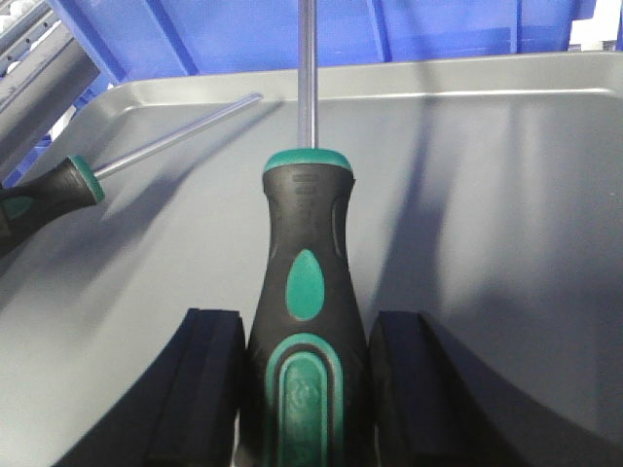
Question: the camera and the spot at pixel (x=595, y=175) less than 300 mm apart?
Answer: yes

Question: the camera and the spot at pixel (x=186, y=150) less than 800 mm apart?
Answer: yes

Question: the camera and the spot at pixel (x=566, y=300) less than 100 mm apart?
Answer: no

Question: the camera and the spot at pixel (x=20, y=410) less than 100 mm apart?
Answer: no

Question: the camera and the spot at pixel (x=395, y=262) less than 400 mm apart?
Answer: yes

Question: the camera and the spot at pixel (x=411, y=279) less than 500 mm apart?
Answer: yes

